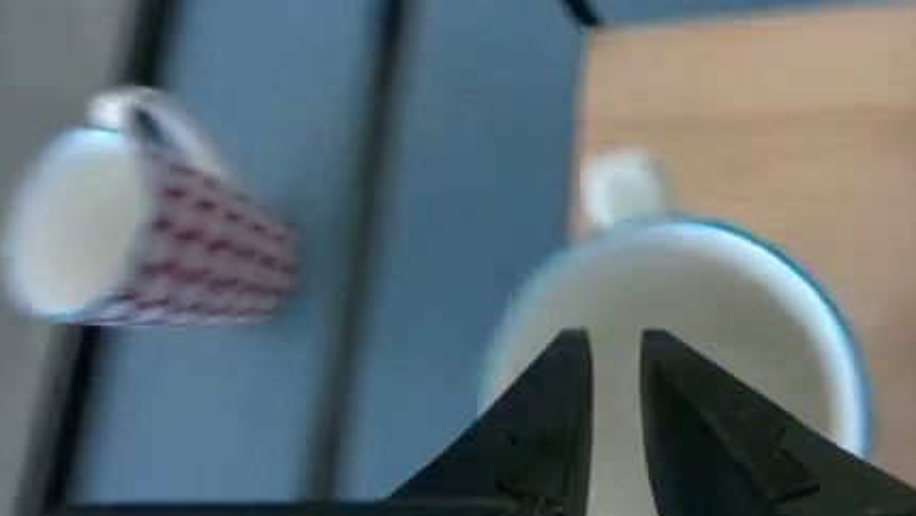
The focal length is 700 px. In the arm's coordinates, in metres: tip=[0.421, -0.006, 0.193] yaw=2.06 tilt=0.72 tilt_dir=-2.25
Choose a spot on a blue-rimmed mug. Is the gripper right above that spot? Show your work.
Blue-rimmed mug: pixel (670, 272)
Going straight down, the gripper lands at: (730, 419)
Offset right in the picture: about 0.004 m
Offset up in the picture: about 0.023 m
Picture right, in the arm's axes = (cos(yaw), sin(yaw)) = (cos(2.06), sin(2.06)) = (-0.470, 0.883)
Picture up, in the arm's axes = (-sin(yaw), cos(yaw)) = (-0.883, -0.470)
Move = offset right * picture right + offset up * picture up = 0.004 * (-0.470, 0.883) + 0.023 * (-0.883, -0.470) = (-0.022, -0.007) m
Goal = tip + move = (0.421, -0.006) + (-0.022, -0.007) = (0.399, -0.013) m
Distance to move = sqrt((-0.022)^2 + (-0.007)^2) = 0.023 m
Lined up (within 0.02 m)? 0.023 >= 0.02, so no
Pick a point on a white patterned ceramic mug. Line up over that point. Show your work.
White patterned ceramic mug: pixel (140, 245)
Going straight down, the gripper lands at: (730, 419)
Offset right in the picture: about -0.216 m
Offset up in the picture: about 0.066 m
Picture right, in the arm's axes = (cos(yaw), sin(yaw)) = (cos(2.06), sin(2.06)) = (-0.470, 0.883)
Picture up, in the arm's axes = (-sin(yaw), cos(yaw)) = (-0.883, -0.470)
Move = offset right * picture right + offset up * picture up = -0.216 * (-0.470, 0.883) + 0.066 * (-0.883, -0.470) = (0.043, -0.222) m
Goal = tip + move = (0.421, -0.006) + (0.043, -0.222) = (0.464, -0.228) m
Distance to move = sqrt(0.043^2 + (-0.222)^2) = 0.226 m
Lined up before moving (within 0.02 m)? 0.226 >= 0.02, so no
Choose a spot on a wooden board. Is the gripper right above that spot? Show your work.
Wooden board: pixel (814, 114)
Going straight down, the gripper lands at: (730, 419)
Offset right in the picture: about 0.043 m
Offset up in the picture: about 0.105 m
Picture right, in the arm's axes = (cos(yaw), sin(yaw)) = (cos(2.06), sin(2.06)) = (-0.470, 0.883)
Picture up, in the arm's axes = (-sin(yaw), cos(yaw)) = (-0.883, -0.470)
Move = offset right * picture right + offset up * picture up = 0.043 * (-0.470, 0.883) + 0.105 * (-0.883, -0.470) = (-0.113, -0.011) m
Goal = tip + move = (0.421, -0.006) + (-0.113, -0.011) = (0.308, -0.017) m
Distance to move = sqrt((-0.113)^2 + (-0.011)^2) = 0.114 m
Lined up (within 0.02 m)? 0.114 >= 0.02, so no
